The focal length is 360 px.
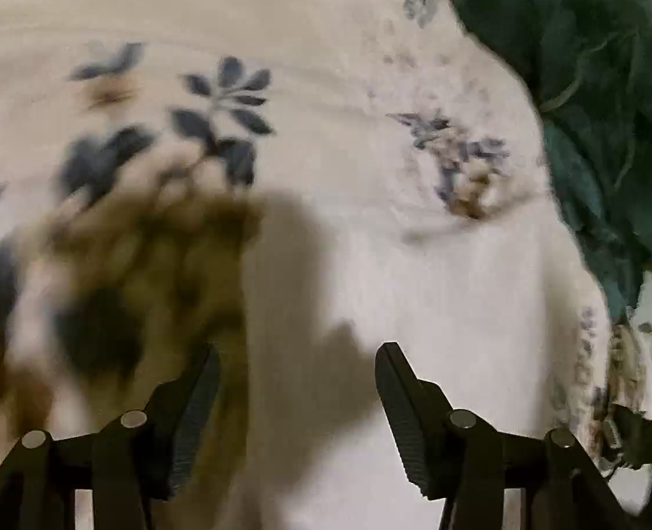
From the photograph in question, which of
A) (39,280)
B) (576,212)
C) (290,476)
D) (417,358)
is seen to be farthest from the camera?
(576,212)

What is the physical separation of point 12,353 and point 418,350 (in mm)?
205

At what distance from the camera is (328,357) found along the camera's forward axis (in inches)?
6.65

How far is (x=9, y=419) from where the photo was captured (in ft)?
0.293

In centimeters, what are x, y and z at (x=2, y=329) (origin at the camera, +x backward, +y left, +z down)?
(-9.7, 12.8, 2.7)

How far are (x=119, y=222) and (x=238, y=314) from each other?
6.6cm

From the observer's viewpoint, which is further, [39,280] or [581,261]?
[581,261]

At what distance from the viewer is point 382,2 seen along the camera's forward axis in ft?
0.907

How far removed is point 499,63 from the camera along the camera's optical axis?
1.268 ft

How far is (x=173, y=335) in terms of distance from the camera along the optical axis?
13.6 centimetres

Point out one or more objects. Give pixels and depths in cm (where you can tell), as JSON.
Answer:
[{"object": "white garment", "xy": [438, 302], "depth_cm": 21.6}, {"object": "cream bedspread", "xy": [177, 24], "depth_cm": 16.3}, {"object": "dark green cloth", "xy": [600, 94]}]

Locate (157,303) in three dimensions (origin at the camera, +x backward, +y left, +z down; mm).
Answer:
(-135, 69, 16)

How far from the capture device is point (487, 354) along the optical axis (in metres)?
0.233

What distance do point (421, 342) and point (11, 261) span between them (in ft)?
0.698

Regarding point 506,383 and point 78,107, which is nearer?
point 78,107

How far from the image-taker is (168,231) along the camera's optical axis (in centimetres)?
14.4

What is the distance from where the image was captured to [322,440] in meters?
0.156

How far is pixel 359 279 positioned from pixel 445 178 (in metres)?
0.124
